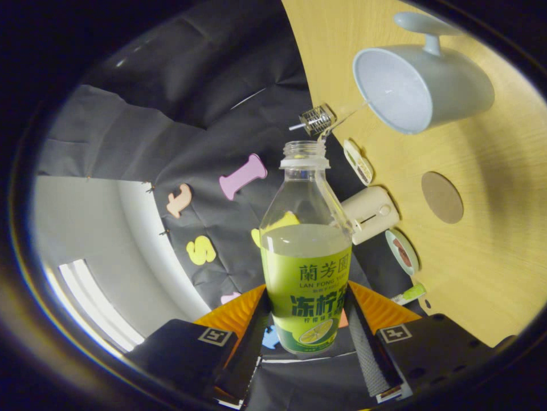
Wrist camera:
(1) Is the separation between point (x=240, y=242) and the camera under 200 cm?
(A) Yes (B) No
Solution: (A)
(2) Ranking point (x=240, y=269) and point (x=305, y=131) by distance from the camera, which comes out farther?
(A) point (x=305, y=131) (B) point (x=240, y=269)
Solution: (B)
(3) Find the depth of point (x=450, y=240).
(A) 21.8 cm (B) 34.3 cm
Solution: (A)
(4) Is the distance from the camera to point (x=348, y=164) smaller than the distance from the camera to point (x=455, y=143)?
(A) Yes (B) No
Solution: (B)
